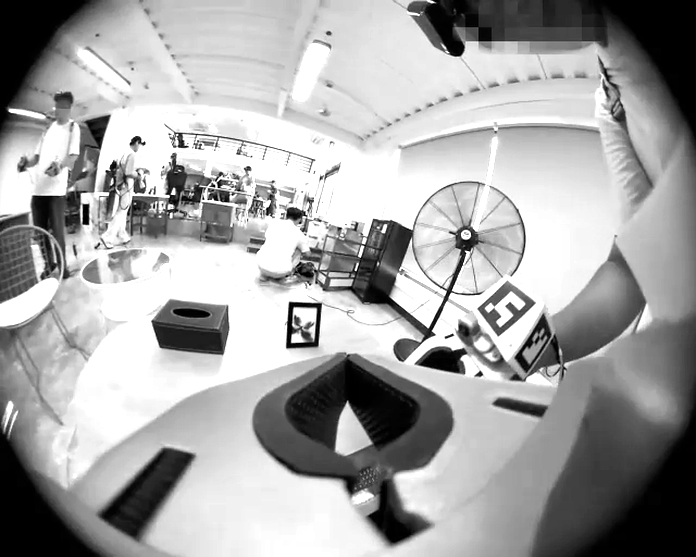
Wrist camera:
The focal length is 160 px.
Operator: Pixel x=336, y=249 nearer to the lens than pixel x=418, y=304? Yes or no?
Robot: no
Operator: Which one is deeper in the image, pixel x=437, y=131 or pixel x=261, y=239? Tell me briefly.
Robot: pixel x=261, y=239
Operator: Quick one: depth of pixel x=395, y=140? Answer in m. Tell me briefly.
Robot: About 2.51 meters from the camera.
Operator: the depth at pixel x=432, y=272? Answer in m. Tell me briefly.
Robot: Close to 1.12 meters.
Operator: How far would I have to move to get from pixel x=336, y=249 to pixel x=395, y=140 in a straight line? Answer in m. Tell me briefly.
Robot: Looks like 2.35 meters.
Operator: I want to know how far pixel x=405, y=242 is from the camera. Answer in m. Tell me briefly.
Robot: About 1.96 meters.
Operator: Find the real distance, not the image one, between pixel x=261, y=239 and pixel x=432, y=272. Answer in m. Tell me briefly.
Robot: Roughly 3.20 meters.
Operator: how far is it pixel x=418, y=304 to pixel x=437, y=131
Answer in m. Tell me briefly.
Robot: 2.52 meters
